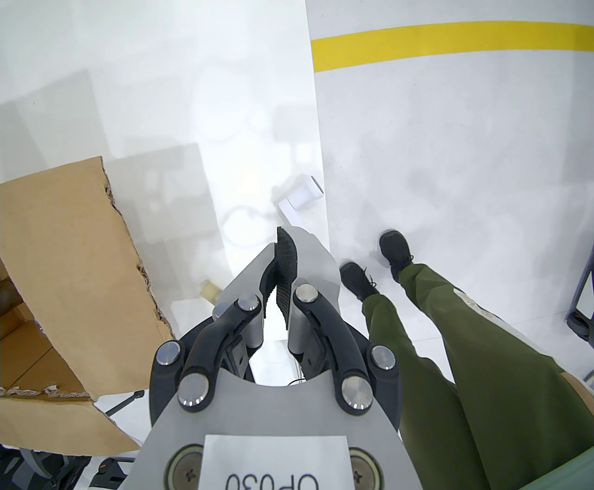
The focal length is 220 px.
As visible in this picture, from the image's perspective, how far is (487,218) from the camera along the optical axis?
953mm

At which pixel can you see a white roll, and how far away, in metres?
(302, 194), 0.282 metres

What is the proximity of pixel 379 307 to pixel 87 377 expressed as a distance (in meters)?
0.884

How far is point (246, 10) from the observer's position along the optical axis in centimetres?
22.8

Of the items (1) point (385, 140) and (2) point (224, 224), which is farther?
(1) point (385, 140)

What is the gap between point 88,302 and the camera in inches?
6.88

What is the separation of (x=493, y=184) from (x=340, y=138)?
71.5 cm

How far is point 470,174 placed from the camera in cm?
89.1

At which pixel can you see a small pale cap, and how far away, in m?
[208, 289], 0.341 m

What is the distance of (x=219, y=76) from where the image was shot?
0.253 meters

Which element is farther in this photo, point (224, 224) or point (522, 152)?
point (522, 152)

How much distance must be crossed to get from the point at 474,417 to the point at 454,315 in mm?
244

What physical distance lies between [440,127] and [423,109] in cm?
10.5

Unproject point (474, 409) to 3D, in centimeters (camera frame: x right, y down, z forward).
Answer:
(36.9, 33.1, 39.3)

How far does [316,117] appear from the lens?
0.269 metres

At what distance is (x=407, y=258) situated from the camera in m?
0.953

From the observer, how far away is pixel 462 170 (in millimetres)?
886

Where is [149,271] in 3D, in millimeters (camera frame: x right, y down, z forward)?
(-213, 49, 345)

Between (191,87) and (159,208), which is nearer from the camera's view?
(191,87)
